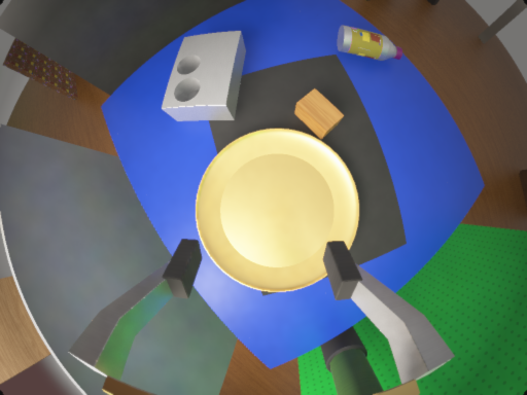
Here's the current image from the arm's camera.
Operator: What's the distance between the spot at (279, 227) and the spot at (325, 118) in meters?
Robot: 0.188
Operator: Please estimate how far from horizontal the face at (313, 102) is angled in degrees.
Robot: 0
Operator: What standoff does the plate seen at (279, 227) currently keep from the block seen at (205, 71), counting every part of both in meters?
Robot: 0.042
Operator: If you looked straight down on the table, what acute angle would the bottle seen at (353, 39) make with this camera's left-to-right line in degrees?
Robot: 5
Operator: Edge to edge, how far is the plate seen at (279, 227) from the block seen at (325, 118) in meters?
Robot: 0.009
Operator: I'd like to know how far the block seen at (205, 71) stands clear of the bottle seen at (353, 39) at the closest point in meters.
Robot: 0.190
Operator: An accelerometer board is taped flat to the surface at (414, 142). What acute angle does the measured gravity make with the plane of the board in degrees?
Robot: 90
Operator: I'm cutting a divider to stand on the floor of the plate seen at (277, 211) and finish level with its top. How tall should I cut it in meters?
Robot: 0.017
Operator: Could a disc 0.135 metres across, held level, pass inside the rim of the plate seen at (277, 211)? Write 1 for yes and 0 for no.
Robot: 1
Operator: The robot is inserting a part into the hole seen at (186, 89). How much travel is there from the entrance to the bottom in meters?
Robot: 0.044
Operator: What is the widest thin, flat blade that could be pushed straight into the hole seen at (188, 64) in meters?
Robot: 0.045
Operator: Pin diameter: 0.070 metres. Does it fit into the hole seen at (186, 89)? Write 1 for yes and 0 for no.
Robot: 0
